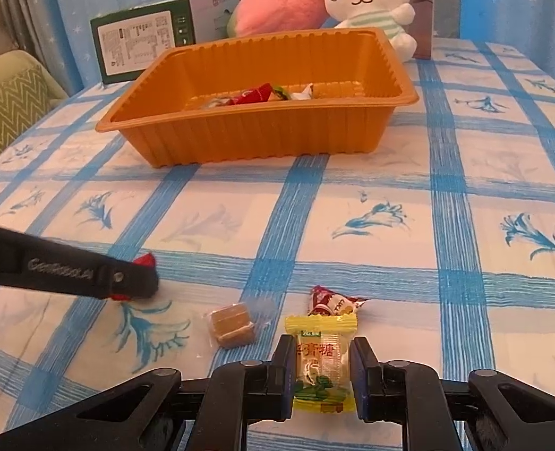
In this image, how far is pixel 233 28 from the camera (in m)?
0.604

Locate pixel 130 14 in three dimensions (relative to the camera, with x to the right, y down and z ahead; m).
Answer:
(-0.248, -0.345, 0.554)

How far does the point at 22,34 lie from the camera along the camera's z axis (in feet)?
3.958

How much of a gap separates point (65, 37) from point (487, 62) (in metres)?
1.385

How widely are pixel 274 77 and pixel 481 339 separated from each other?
386 mm

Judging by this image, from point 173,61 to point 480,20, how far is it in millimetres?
600

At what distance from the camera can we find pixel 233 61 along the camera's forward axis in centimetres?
45.9

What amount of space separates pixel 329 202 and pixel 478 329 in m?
0.145

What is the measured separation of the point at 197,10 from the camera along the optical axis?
55.2cm

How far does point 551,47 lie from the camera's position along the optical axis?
58.4cm

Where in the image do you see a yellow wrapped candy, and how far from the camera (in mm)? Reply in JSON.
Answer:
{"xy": [321, 364], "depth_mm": 129}

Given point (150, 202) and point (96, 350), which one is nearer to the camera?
point (96, 350)

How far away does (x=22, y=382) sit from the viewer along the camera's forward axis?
0.196 metres

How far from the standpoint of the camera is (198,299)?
0.770 feet

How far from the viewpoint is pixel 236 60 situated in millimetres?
457

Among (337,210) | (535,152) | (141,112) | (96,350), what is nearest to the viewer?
(96,350)

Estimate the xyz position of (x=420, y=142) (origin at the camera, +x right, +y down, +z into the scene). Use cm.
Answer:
(13.1, -7.9, 34.5)

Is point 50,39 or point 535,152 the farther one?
point 50,39
